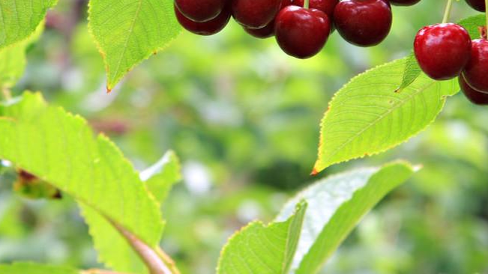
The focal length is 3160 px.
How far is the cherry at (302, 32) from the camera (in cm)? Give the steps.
Opposite edges: (274, 31), (330, 31)
Actual size ≈ 2.1 cm
Size in the image = 330 - 274 = 56 px
Distance = focal length × actual size / size in the image = 3160 × 2.1 / 56 = 118.5 cm
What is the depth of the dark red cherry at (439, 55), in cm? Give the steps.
Opposite edges: (413, 51), (471, 51)
Actual size ≈ 2.1 cm
Size in the image = 471 - 413 = 58 px
Distance = focal length × actual size / size in the image = 3160 × 2.1 / 58 = 114.4 cm
